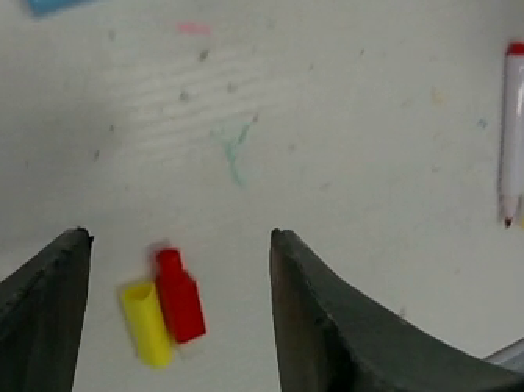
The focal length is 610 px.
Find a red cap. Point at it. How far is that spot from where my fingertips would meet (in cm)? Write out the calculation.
Where the fingertips would meet: at (188, 243), depth ~ 14.8 cm
Red cap: at (179, 295), depth ~ 21.7 cm
Ahead = object depth - fingertip depth = 21.7 - 14.8 = 6.9 cm
Right of the fingertips ~ -0.7 cm
Down from the fingertips ~ 3.0 cm
Distance = sqrt(ahead**2 + right**2 + down**2) = sqrt(6.9**2 + (-0.7)**2 + 3.0**2) = 7.6 cm
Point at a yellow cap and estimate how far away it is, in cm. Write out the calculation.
Location: (144, 324)
Edge pixels: (133, 281), (160, 367)
Size in pixels = sqrt((160 - 133)**2 + (367 - 281)**2) = 90 px
Actual size ~ 3.4 cm
Distance = focal length * actual size / size in pixels = 610 * 3.4 / 90 = 23.0 cm
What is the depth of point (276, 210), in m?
0.24
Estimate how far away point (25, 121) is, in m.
0.19
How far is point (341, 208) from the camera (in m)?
0.25
